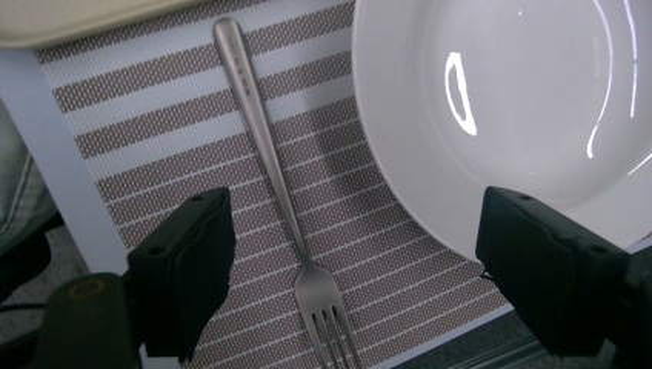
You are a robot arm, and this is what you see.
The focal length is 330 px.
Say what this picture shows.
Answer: A fork and a shiny white dish lie on a striped placemat, seen between the dark jaws of a gripper.
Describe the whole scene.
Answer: A camera looks down at a striped brown and white placemat with a fork lying on it, next to a glossy white dish at the upper right. Two dark gripper jaws reach in from the lower left and lower right. The edge of a beige object shows at the top left, and some grey fabric is visible at the left edge.
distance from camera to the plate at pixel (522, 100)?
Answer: 18.8 centimeters.
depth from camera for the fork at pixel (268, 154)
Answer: 17.0 centimeters.
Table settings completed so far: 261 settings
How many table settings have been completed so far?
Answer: So far, 261 settings have been completed.
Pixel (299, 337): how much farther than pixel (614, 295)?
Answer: 12.7 centimeters.
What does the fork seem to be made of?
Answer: Metal, likely stainless steel
